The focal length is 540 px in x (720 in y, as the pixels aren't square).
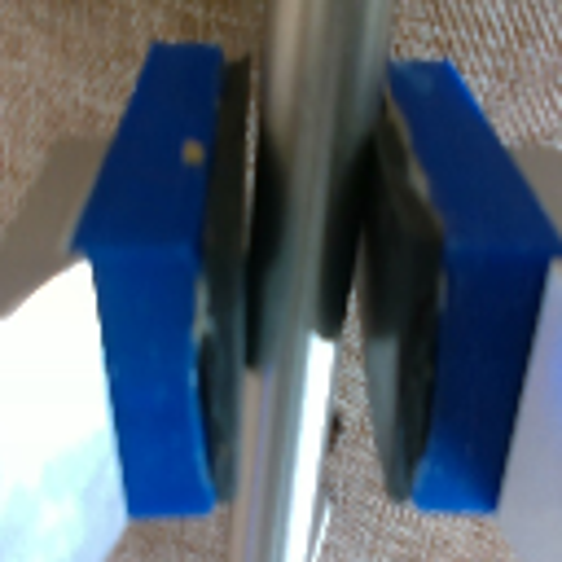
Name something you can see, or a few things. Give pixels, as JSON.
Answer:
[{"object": "thin silver bar", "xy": [313, 265]}]

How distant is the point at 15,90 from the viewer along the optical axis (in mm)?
172

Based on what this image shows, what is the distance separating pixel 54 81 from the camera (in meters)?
0.170
